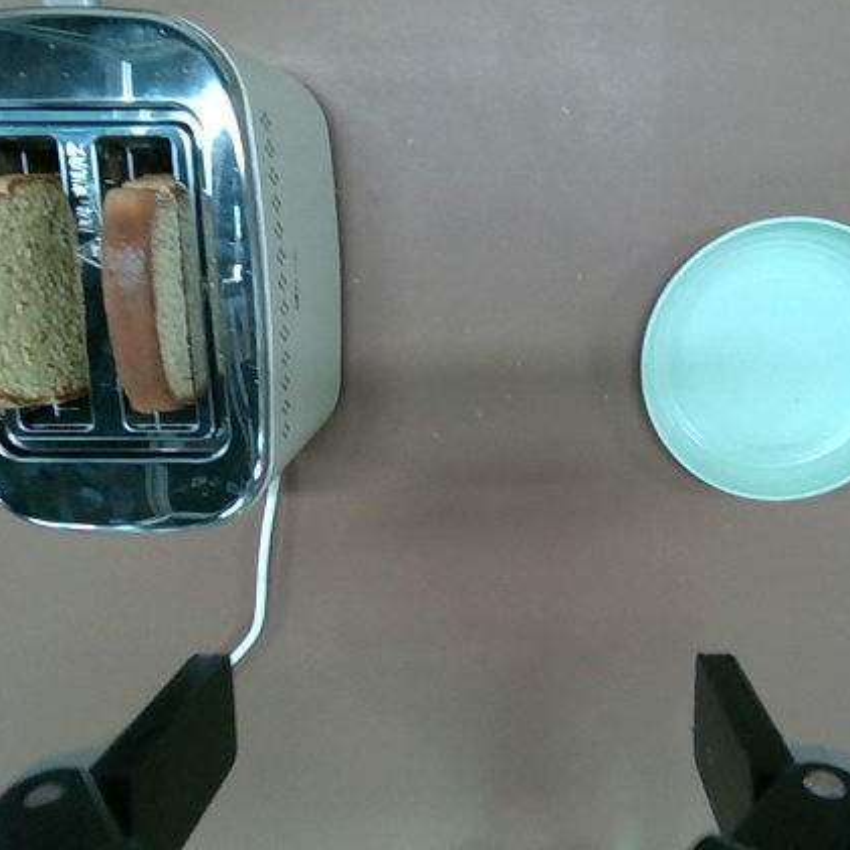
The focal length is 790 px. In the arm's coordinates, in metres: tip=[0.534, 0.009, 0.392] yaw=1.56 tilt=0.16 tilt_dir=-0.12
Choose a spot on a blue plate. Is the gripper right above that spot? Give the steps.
Blue plate: pixel (786, 354)
Going straight down, the gripper lands at: (512, 324)
Gap right in the image ≈ 0.193 m
Gap up in the image ≈ -0.024 m
Image right, in the arm's axes = (cos(yaw), sin(yaw)) = (cos(1.56), sin(1.56)) = (0.011, 1.000)
Image up, in the arm's axes = (-sin(yaw), cos(yaw)) = (-1.000, 0.011)
Move = gap right · image right + gap up · image up = 0.193 · (0.011, 1.000) + (-0.024) · (-1.000, 0.011) = (0.026, 0.193) m
Goal = tip + move = (0.534, 0.009) + (0.026, 0.193) = (0.560, 0.202) m
Length of the move = √(0.026² + 0.193²) = 0.195 m
Lined up (within 0.02 m)? 0.195 ≥ 0.02, so no
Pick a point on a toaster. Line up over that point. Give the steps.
Toaster: pixel (91, 93)
Going straight down, the gripper lands at: (512, 324)
Gap right in the image ≈ -0.181 m
Gap up in the image ≈ 0.139 m
Image right, in the arm's axes = (cos(yaw), sin(yaw)) = (cos(1.56), sin(1.56)) = (0.011, 1.000)
Image up, in the arm's axes = (-sin(yaw), cos(yaw)) = (-1.000, 0.011)
Move = gap right · image right + gap up · image up = -0.181 · (0.011, 1.000) + 0.139 · (-1.000, 0.011) = (-0.141, -0.179) m
Goal = tip + move = (0.534, 0.009) + (-0.141, -0.179) = (0.393, -0.170) m
Length of the move = √((-0.141)² + (-0.179)²) = 0.228 m
Lined up before moving (within 0.02 m)? 0.228 ≥ 0.02, so no
